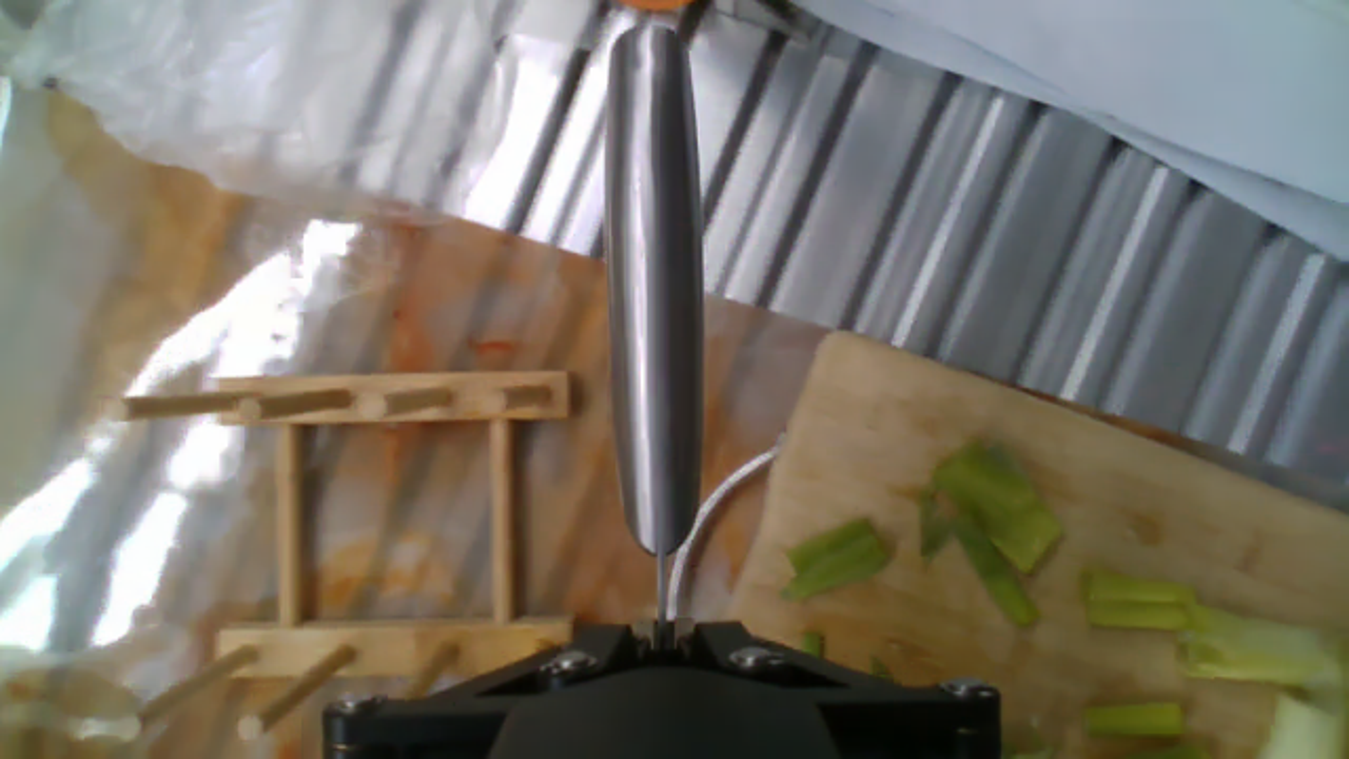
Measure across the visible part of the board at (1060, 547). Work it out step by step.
Physical span ~ 12.5 cm
Endpoints: (1003, 695), (1108, 425)
Span in the image = sqrt((1108 - 1003)**2 + (695 - 425)**2) = 290 px
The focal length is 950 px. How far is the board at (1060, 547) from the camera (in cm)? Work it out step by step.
Depth = focal length * physical span / span in the image = 950 * 12.5 / 290 = 40.9 cm
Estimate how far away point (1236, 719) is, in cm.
41.4
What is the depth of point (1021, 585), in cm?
41.3
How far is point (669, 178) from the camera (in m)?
0.15
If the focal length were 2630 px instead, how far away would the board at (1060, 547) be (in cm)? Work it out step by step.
Depth = focal length * physical span / span in the image = 2630 * 12.5 / 290 = 113.4 cm
